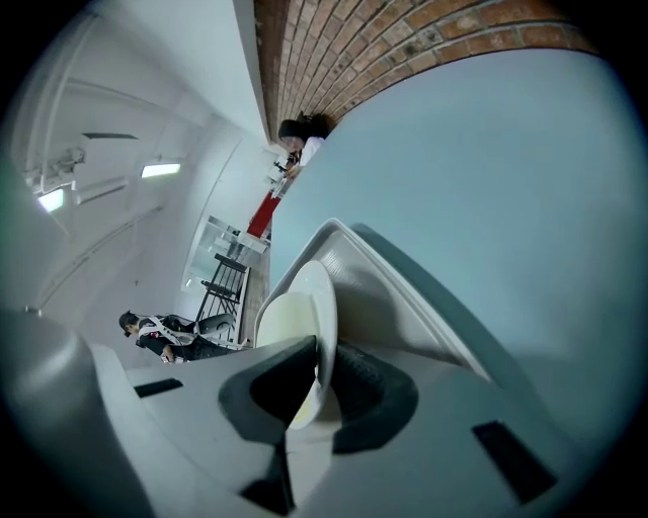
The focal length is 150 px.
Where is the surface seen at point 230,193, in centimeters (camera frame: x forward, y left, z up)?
(352.6, 252.1, 186.3)

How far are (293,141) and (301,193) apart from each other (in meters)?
0.874

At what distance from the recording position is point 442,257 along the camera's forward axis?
10.2 cm

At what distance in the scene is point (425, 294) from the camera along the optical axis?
0.101 metres

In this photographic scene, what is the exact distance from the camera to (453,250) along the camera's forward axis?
0.318 ft

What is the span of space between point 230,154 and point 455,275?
469.3 cm

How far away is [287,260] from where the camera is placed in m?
0.360

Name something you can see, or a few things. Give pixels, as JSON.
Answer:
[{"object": "tray", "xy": [405, 294]}, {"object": "plate", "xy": [324, 303]}]

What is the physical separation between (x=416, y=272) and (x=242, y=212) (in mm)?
4660

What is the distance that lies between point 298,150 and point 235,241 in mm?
4673

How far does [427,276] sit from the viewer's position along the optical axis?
10.6 centimetres

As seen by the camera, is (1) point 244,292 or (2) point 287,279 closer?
(2) point 287,279

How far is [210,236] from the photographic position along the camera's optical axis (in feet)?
14.617

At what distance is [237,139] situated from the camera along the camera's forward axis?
112.25 inches

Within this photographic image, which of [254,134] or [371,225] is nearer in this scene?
[371,225]

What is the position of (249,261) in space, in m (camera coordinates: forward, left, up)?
(5.326, 2.762, 0.051)

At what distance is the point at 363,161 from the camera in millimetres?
274
